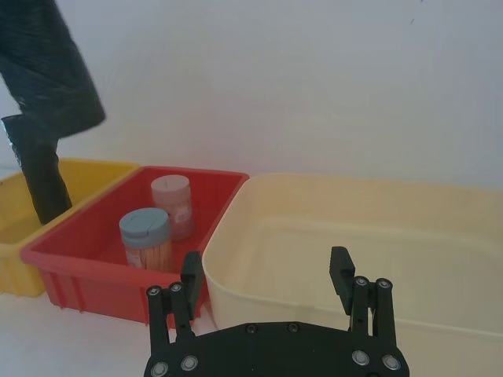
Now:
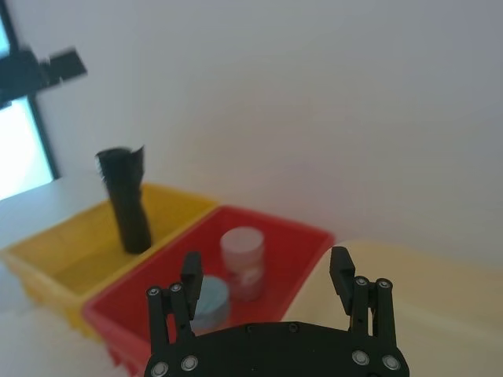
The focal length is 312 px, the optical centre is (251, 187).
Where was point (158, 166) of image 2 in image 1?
[65, 142]
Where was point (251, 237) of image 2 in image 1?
[179, 178]
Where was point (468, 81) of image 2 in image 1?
[333, 40]
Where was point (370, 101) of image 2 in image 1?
[266, 60]
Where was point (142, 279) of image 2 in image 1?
[76, 227]
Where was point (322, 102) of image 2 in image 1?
[227, 63]
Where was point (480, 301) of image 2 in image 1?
[358, 205]
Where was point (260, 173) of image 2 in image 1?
[176, 134]
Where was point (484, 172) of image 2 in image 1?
[351, 111]
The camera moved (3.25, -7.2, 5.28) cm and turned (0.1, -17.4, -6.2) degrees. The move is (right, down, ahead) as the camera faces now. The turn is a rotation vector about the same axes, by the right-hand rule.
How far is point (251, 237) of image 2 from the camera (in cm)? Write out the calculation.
Same point in image 1: (179, 178)
Lens distortion: small
With the camera's turn undone = (179, 178) rotated by (-0.1, 17.4, 6.2) degrees = (276, 176)
Shift in y = 176 − 237 = -61 px
Pixels from centre = 176 − 187 = -11 px
Depth = (focal length × move down − pixels from centre × move ahead) / shift = (312 × (-7.2) − (-11) × 5.28) / (-61) = (-2246.4 − (-58.08)) / (-61) = -2188.32 / (-61) = 35.9 cm
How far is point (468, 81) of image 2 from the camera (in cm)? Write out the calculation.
Same point in image 1: (333, 40)
Lens distortion: small
With the camera's turn undone = (333, 40) rotated by (-0.1, 17.4, 6.2) degrees = (466, 35)
Shift in y = 35 − 81 = -46 px
Pixels from centre = 35 − 187 = -152 px
Depth = (focal length × move down − pixels from centre × move ahead) / shift = (312 × (-7.2) − (-152) × 5.28) / (-46) = (-2246.4 − (-802.56)) / (-46) = -1443.84 / (-46) = 31.4 cm
